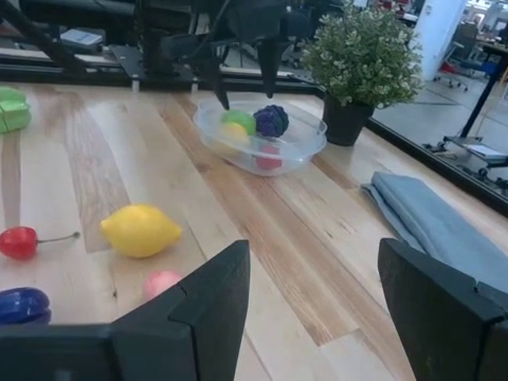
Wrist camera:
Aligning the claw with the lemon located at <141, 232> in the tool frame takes 0.12 meters to the left and 0.07 meters down.
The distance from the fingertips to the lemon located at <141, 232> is 0.20 meters.
